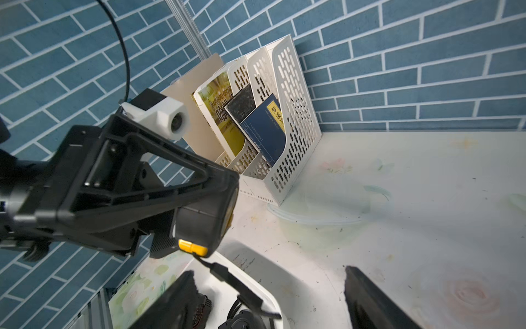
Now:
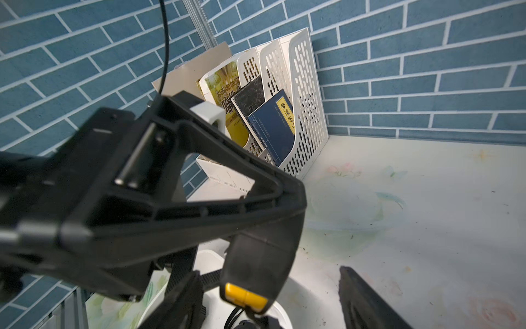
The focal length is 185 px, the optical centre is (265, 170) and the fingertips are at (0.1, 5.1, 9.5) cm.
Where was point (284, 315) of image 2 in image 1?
[273, 301]
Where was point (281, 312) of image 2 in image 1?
[270, 299]
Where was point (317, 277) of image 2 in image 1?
[309, 268]
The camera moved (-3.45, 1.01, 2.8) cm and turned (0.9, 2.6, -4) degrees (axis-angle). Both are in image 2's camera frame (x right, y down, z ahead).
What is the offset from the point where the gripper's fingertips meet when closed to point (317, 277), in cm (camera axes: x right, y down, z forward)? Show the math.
In image 1: (309, 268)
Lens distortion: small
With the camera's turn undone = (309, 268) rotated by (-0.9, -2.6, 4) degrees = (294, 273)
Disparity in x = 294 - 317 = -23 px
Pixels from centre = 294 - 265 = 29 px
Depth = (focal length × move right - pixels from centre × move ahead) / disparity = (185 × (-3.45) - 29 × 2.8) / (-23) = (-638.25 - 81.2) / (-23) = -719.45 / (-23) = 31.3 cm
Right of the camera ≈ 8.7 cm
Down from the camera ≈ 16.8 cm
From the fingertips = (right, down, depth) - fingertips = (8.7, 16.8, 31.3) - (0.1, 5.1, 9.5) = (8.6, 11.7, 21.8) cm
Would the fingertips close on that exact spot? no
